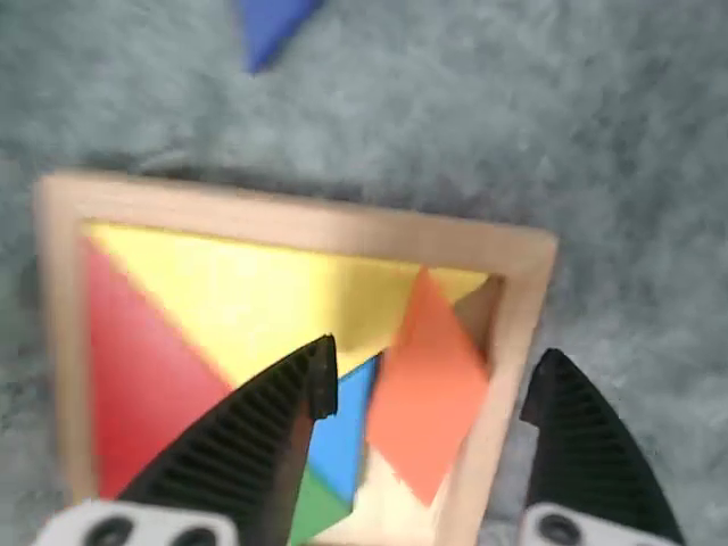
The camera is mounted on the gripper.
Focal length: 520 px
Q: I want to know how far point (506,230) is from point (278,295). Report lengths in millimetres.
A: around 60 mm
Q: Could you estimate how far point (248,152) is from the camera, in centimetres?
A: around 13.0 cm
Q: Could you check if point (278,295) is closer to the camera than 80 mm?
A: nope
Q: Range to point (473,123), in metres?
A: around 0.123 m
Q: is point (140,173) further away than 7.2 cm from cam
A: yep
